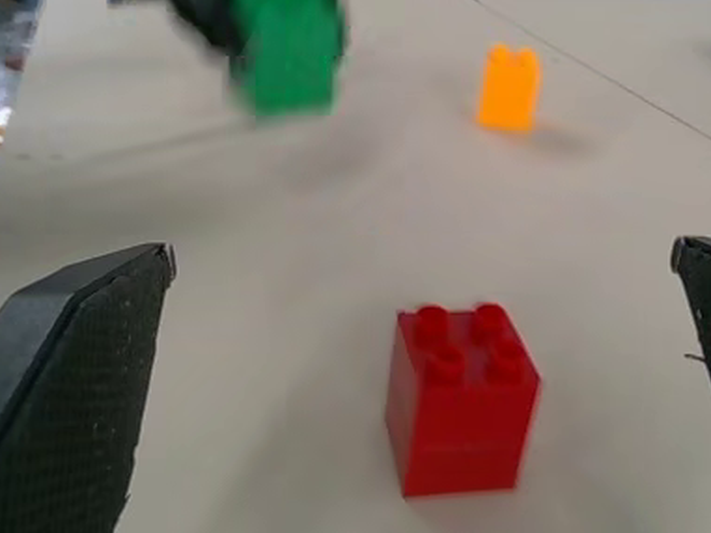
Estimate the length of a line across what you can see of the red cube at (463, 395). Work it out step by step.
Real span ≈ 4.8 cm
Edges: (463, 310), (463, 492)
Apparent span = 492 - 310 = 182 px
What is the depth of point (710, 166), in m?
0.416
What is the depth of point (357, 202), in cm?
33.2
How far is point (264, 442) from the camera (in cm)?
20.3
